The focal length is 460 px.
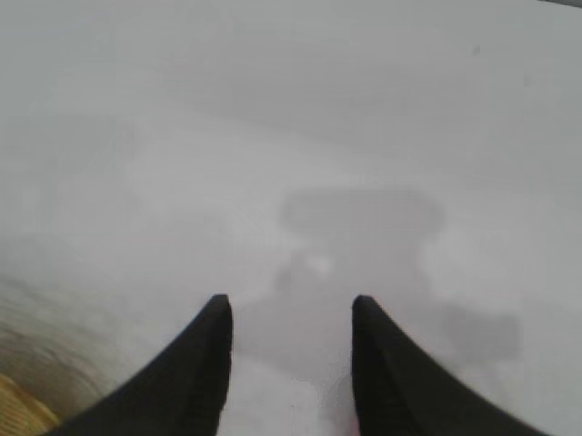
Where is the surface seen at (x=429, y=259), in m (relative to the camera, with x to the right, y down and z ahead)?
(0.076, 0.029, 0.260)

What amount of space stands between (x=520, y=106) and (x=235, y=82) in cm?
16.8

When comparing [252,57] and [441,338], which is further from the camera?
[252,57]

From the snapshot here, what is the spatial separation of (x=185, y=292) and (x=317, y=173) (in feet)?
0.347

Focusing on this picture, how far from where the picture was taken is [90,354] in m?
0.284

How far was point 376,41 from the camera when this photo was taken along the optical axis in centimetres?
28.5

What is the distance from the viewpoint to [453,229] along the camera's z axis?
0.855ft

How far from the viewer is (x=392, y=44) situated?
0.928ft

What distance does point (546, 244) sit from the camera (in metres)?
0.252

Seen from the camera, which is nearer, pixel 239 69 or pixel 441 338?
pixel 441 338

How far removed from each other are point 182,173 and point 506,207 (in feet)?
0.624

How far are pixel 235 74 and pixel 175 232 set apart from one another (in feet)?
0.345

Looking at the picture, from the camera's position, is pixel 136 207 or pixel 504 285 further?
pixel 136 207

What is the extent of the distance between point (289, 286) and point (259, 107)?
0.111m

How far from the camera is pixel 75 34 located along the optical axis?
31.5 cm

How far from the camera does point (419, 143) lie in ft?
0.886

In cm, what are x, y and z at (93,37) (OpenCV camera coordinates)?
(-13.3, -11.3, 31.3)

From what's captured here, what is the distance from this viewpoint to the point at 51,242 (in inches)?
11.70

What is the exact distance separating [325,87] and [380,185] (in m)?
0.069

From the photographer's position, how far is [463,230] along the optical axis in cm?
26.0

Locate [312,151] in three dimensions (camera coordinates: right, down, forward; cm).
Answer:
(1.1, -3.4, 27.9)
